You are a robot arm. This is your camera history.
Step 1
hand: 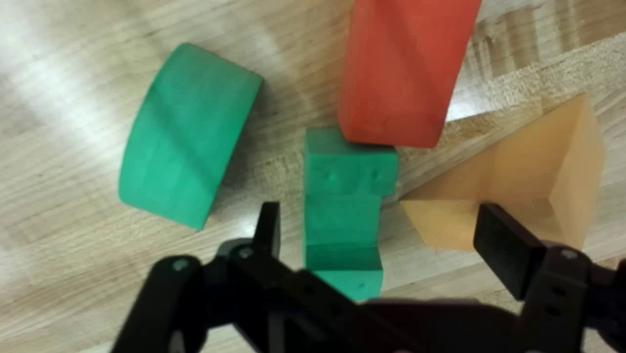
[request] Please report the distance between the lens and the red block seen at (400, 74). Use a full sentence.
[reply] Along the camera's viewing axis, the red block seen at (400, 74) is 12.8 cm out.
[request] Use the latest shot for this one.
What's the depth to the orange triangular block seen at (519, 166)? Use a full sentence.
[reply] The range from the camera to the orange triangular block seen at (519, 166) is 15.9 cm.
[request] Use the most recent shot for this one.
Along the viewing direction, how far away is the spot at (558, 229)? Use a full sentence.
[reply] From where the picture was taken, the spot at (558, 229) is about 14.6 cm away.
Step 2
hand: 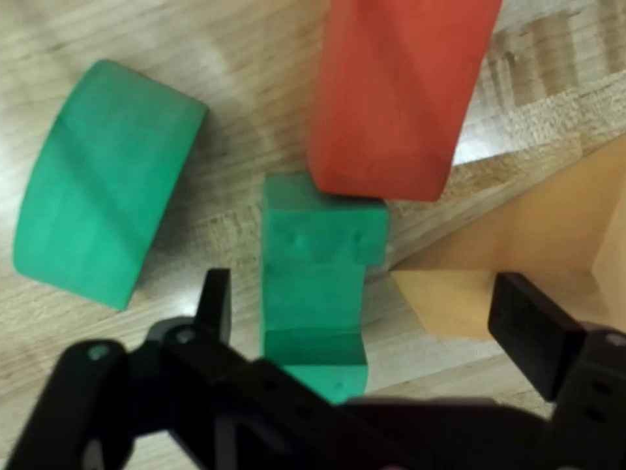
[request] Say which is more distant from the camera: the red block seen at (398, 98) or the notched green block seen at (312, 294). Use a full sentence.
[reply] Between the red block seen at (398, 98) and the notched green block seen at (312, 294), the object deeper in the scene is the notched green block.
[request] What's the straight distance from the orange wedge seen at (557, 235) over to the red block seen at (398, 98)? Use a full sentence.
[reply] The straight-line distance between the orange wedge seen at (557, 235) and the red block seen at (398, 98) is 7.3 cm.
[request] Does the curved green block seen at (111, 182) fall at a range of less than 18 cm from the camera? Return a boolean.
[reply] true
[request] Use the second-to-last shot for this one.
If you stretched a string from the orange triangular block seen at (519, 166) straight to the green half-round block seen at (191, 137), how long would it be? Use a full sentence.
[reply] The distance from the orange triangular block seen at (519, 166) to the green half-round block seen at (191, 137) is 14.0 cm.
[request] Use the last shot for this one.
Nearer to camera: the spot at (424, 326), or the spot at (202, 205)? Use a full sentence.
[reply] Checking the spot at (424, 326) against the spot at (202, 205), the one with less depth is the spot at (202, 205).
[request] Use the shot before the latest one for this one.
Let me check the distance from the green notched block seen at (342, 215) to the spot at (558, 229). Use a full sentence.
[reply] Measured in 3D, the distance from the green notched block seen at (342, 215) to the spot at (558, 229) is 8.9 cm.
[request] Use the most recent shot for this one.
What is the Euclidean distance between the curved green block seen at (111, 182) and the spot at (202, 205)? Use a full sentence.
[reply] Between the curved green block seen at (111, 182) and the spot at (202, 205), the distance is 4.7 cm.
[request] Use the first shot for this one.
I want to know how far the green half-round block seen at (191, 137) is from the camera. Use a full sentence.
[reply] In camera coordinates, the green half-round block seen at (191, 137) has a depth of 13.6 cm.
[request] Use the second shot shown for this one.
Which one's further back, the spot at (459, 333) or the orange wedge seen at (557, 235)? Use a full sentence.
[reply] Ranking the spot at (459, 333) and the orange wedge seen at (557, 235) by depth, the farther comes out as the spot at (459, 333).
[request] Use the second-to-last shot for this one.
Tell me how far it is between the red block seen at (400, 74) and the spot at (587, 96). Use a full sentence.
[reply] Taking depth into account, the red block seen at (400, 74) and the spot at (587, 96) are 11.1 cm apart.
